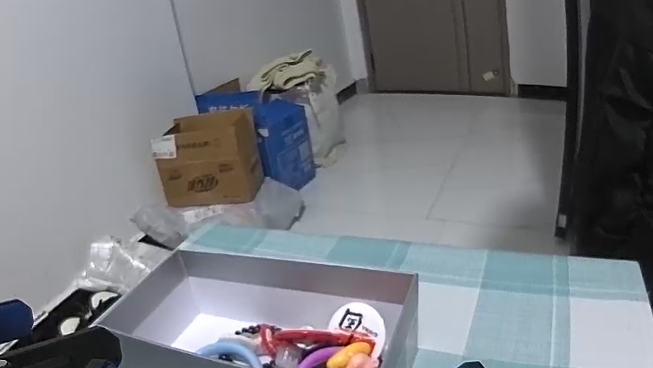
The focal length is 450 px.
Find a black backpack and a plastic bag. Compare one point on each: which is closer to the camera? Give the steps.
Black backpack: pixel (648, 153), depth ≈ 34.6 cm
Plastic bag: pixel (277, 206), depth ≈ 127.3 cm
Comparison: 34.6 < 127.3
Closer: black backpack
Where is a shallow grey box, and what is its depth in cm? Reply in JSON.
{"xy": [180, 302], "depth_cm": 34.1}
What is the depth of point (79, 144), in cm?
106.6
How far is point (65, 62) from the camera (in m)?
0.979
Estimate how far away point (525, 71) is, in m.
2.038
